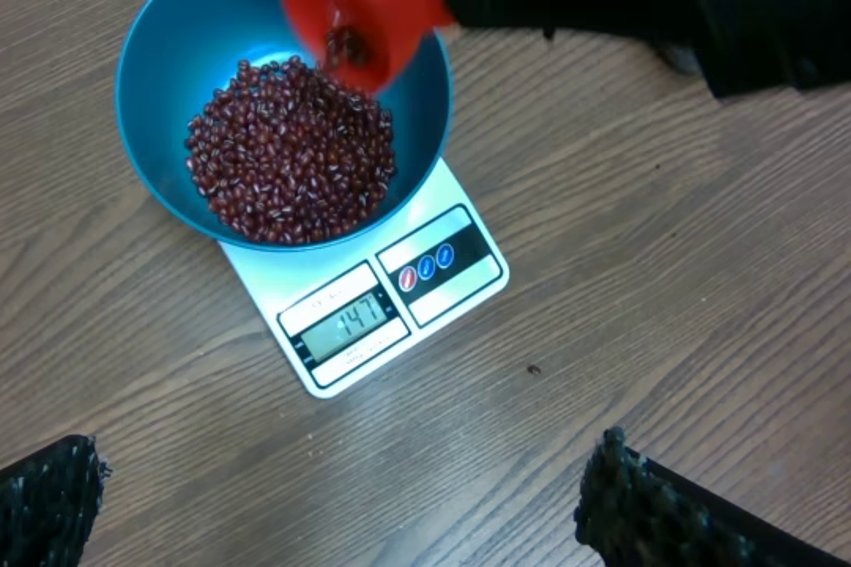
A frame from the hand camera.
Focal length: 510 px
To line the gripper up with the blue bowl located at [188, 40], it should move 0.092 m left and 0.070 m up.
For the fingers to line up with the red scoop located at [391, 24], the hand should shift 0.016 m right.
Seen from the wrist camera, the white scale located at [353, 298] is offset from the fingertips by 0.002 m right.
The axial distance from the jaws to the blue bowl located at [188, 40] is 0.248 m.
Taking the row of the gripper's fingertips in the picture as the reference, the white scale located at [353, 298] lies above it.
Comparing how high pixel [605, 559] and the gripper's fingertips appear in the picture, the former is lower.
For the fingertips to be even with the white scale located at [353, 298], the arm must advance 0.215 m.
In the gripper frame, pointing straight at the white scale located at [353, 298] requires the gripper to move down.
